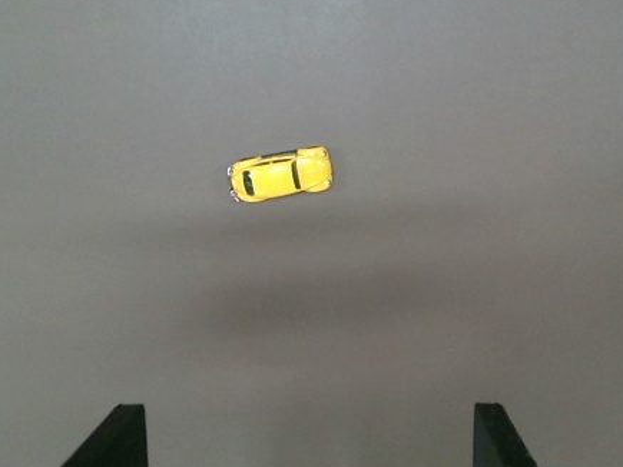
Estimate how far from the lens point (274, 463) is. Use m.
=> 0.695
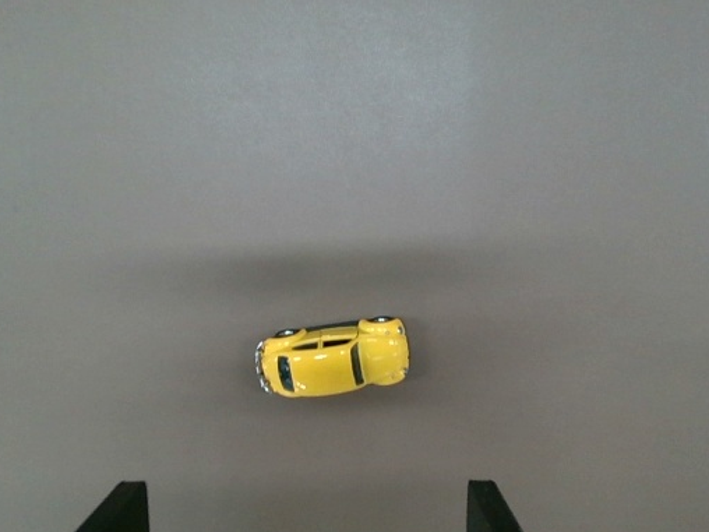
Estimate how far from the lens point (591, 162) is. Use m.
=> 0.376
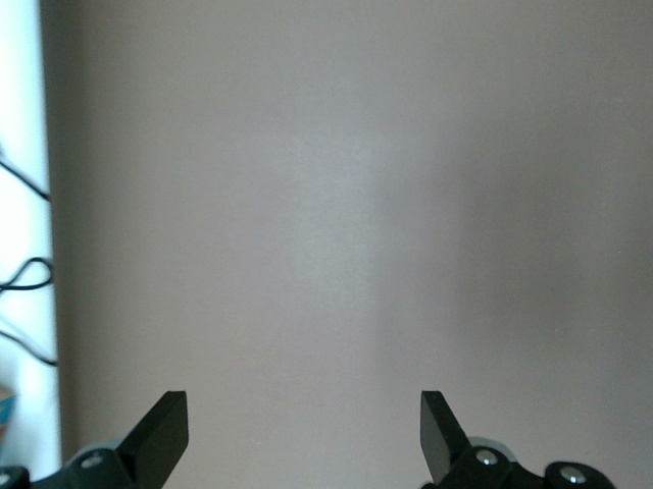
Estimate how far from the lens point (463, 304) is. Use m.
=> 0.428
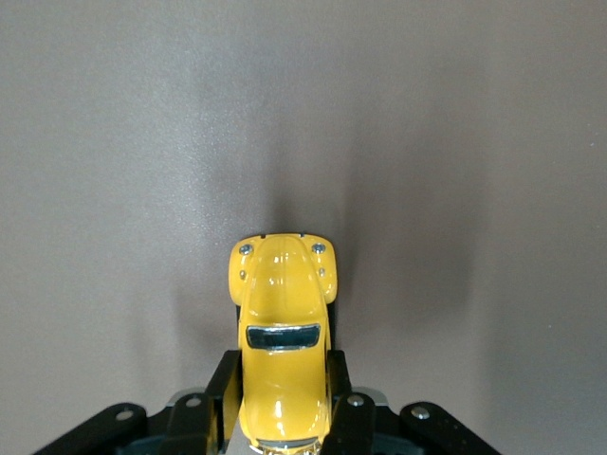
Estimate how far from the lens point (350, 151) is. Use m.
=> 0.167
